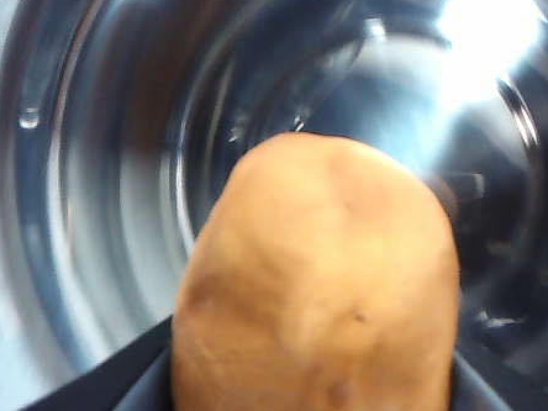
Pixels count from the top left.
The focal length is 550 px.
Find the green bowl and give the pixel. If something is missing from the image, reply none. none
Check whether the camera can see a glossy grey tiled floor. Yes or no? No
